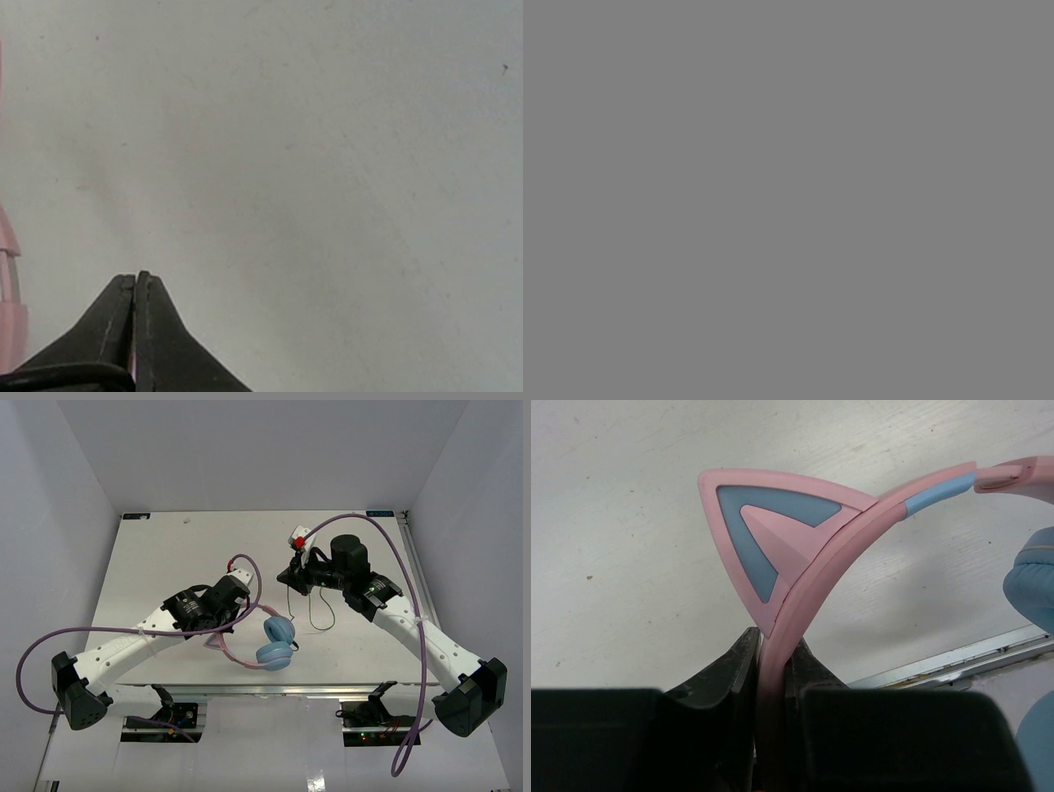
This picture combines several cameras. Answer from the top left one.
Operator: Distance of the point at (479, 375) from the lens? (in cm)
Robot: I'd estimate 42.0 cm.
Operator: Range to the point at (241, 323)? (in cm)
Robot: 41.3 cm.
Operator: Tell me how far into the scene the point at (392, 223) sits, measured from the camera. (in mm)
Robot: Maybe 453 mm.
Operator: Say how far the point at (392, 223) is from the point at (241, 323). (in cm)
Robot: I get 12.7 cm.
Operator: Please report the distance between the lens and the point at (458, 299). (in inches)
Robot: I'd estimate 17.2 in.
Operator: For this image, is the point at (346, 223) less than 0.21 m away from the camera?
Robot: No.
